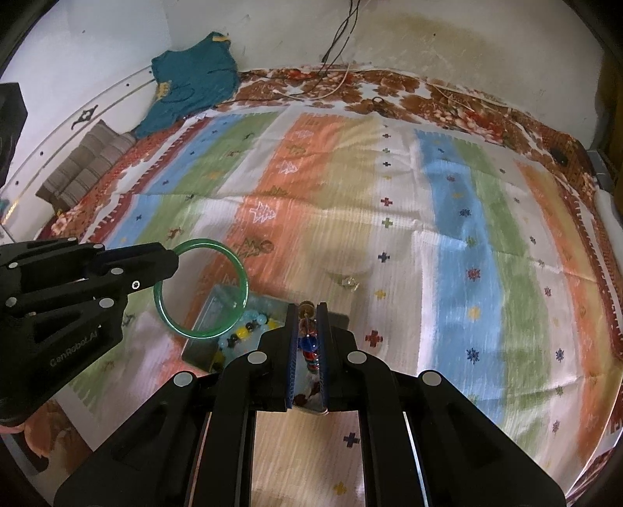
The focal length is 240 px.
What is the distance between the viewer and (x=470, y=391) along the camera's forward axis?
19.9 centimetres

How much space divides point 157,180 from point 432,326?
1.990ft

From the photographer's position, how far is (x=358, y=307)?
27.8 centimetres

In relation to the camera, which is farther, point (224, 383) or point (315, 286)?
point (315, 286)

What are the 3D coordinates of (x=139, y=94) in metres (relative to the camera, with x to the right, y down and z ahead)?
(-0.762, -0.716, 0.679)

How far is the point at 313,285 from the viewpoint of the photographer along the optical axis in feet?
0.986

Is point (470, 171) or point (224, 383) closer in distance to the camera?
point (224, 383)

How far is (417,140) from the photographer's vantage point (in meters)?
0.493

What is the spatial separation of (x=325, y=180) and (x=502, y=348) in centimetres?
39.0

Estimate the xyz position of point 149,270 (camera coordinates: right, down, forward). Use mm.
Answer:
(-87, 9, 108)

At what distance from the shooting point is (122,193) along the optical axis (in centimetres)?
45.3

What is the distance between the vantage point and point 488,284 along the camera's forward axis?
273 millimetres

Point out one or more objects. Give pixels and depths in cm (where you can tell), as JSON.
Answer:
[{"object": "metal tray", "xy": [217, 307], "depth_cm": 23.3}, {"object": "small clear ring", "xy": [349, 281]}]

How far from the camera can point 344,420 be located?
0.193 meters

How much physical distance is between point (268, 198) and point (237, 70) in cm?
89.8

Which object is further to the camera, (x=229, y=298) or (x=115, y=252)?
(x=229, y=298)

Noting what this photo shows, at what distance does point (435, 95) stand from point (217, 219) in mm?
813

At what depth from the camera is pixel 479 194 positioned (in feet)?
1.264
